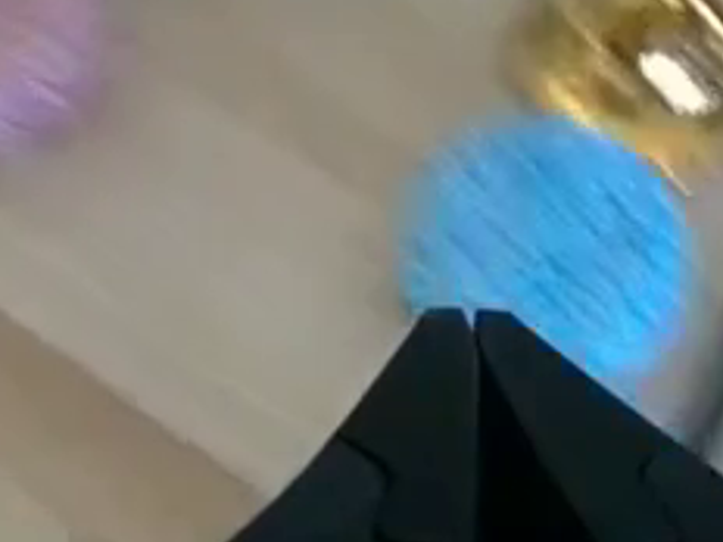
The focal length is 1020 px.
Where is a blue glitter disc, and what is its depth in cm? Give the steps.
Position in the image: (550, 235)
Edge pixels: (414, 183), (688, 297)
Span in the image = √((688 - 414)² + (297 - 183)²) = 297 px
True span ≈ 6.7 cm
Distance from the camera = focal length × true span / span in the image = 1020 × 6.7 / 297 = 23.0 cm
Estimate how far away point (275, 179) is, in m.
0.269
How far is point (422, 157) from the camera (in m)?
0.273
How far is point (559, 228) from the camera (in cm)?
22.7
